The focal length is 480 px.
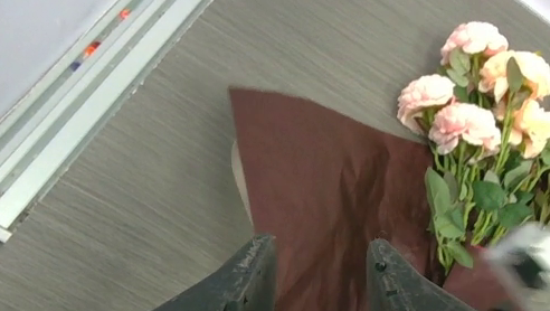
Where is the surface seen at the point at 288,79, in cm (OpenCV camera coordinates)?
(1.7, -8.4, 55.1)

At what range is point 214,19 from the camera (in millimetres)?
558

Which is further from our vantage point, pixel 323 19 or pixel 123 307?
pixel 323 19

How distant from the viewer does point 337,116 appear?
531 millimetres

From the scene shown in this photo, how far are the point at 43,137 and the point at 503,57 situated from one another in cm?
48.7

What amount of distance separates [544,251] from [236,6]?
44.7cm

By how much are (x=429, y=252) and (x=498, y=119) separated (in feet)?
0.572

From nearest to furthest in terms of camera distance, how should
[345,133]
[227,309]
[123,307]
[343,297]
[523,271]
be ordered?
[227,309], [523,271], [123,307], [343,297], [345,133]

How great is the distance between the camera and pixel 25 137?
0.492 meters

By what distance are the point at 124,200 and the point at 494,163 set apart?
1.294 feet

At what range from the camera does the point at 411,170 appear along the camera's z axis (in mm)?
537

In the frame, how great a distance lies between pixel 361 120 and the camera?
55.4 cm

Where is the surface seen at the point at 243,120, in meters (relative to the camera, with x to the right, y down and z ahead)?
(-0.030, -0.034, 0.490)

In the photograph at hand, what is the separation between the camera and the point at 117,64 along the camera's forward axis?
20.94 inches

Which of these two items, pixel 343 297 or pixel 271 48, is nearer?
pixel 343 297

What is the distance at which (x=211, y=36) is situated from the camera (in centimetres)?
54.9

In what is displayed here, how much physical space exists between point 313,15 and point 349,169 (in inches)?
8.15

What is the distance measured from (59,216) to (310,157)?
237mm

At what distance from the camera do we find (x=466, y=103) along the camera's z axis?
51.6 centimetres

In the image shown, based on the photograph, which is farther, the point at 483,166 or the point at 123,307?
the point at 483,166

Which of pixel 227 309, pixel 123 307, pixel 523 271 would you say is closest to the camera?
pixel 227 309

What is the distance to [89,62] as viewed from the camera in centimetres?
53.7

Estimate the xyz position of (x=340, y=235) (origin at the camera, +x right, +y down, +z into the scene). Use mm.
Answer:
(66, 80, 477)
